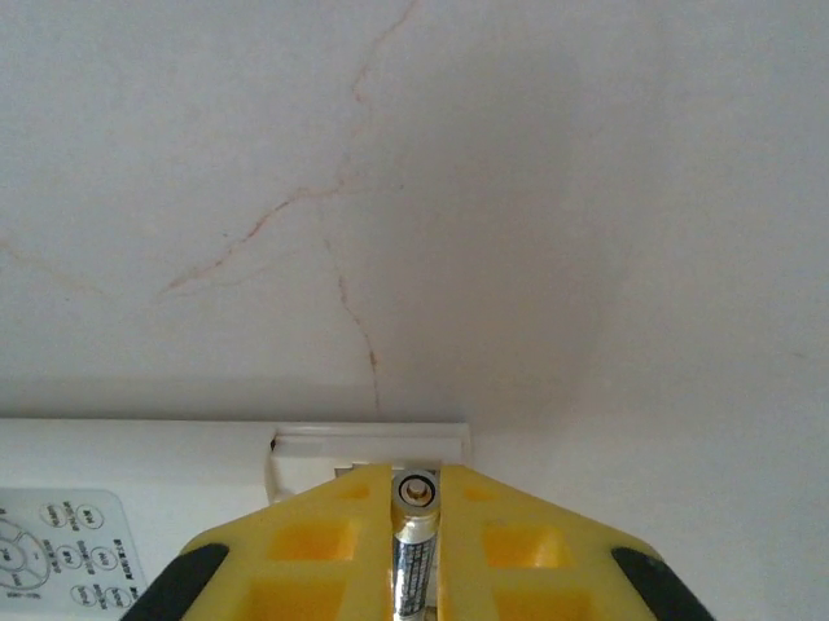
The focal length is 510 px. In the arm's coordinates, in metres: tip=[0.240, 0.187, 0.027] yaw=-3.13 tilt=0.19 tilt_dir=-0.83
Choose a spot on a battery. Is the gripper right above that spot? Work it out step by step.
Battery: at (415, 551)
Going straight down, the gripper lands at: (419, 492)
Gap right in the image ≈ 0.000 m
Gap up in the image ≈ -0.008 m
Image right, in the arm's axes = (cos(yaw), sin(yaw)) = (cos(-3.13), sin(-3.13)) = (-1.000, -0.012)
Image up, in the arm's axes = (-sin(yaw), cos(yaw)) = (0.012, -1.000)
Move = gap right × image right + gap up × image up = 0.000 × (-1.000, -0.012) + (-0.008) × (0.012, -1.000) = (0.000, 0.008) m
Goal = tip + move = (0.240, 0.187) + (0.000, 0.008) = (0.240, 0.195) m
Length of the move = √(0.000² + 0.008²) = 0.008 m
Lined up (within 0.02 m)? 0.008 < 0.02, so yes
